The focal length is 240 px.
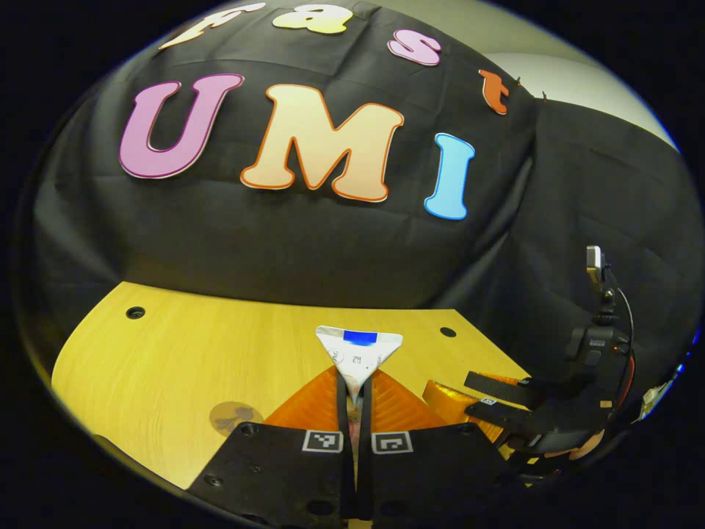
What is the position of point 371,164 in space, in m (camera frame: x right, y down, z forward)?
(0.043, -0.265, 0.506)

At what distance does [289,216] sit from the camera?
0.516 meters

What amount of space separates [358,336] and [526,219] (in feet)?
2.830

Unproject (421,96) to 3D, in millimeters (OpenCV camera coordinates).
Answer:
(182, -516, 458)

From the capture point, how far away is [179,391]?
250 millimetres

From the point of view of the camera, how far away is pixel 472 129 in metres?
0.530

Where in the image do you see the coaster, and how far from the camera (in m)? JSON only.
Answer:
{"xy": [234, 416], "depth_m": 0.252}

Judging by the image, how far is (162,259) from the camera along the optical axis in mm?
456

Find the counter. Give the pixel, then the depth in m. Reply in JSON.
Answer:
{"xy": [197, 368], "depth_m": 0.318}

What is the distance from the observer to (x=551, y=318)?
23.74 inches

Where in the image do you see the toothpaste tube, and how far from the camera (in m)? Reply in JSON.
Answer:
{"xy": [359, 353], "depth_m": 0.132}

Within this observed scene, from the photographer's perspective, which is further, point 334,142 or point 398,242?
point 398,242

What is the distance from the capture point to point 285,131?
16.42 inches

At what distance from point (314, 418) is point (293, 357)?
39.4 cm

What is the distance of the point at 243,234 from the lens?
0.501 metres

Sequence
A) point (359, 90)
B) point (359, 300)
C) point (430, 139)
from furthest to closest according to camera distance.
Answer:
point (359, 300)
point (430, 139)
point (359, 90)

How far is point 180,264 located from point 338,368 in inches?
22.15

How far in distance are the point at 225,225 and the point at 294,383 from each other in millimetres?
409

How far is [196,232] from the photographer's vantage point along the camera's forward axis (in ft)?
1.510
